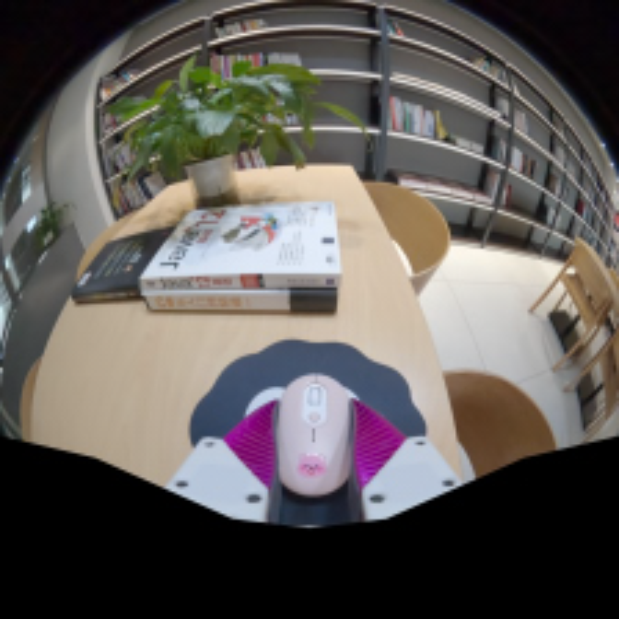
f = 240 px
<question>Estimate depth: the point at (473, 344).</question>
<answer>1126 mm</answer>
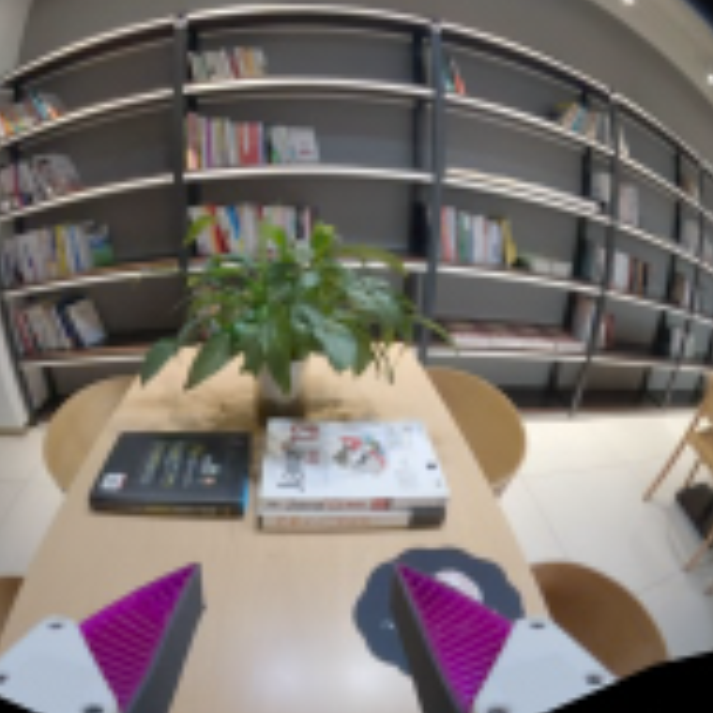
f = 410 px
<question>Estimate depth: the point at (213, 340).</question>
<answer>599 mm</answer>
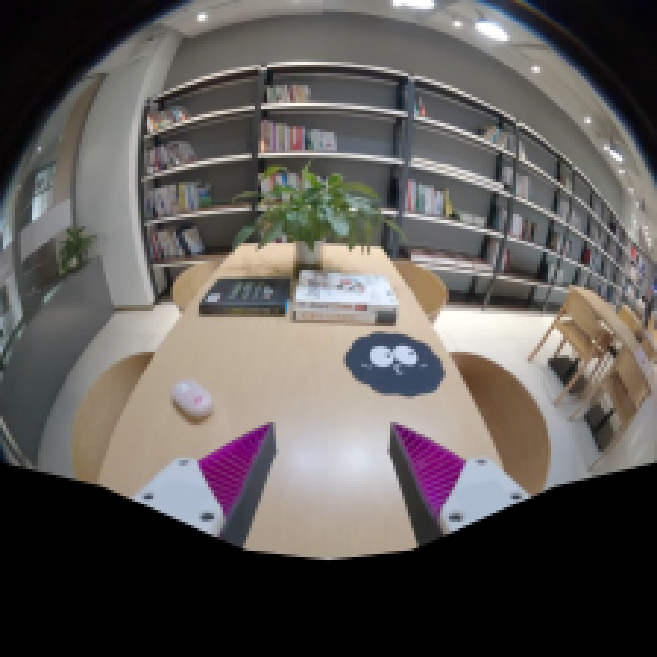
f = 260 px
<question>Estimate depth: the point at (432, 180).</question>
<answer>1893 mm</answer>
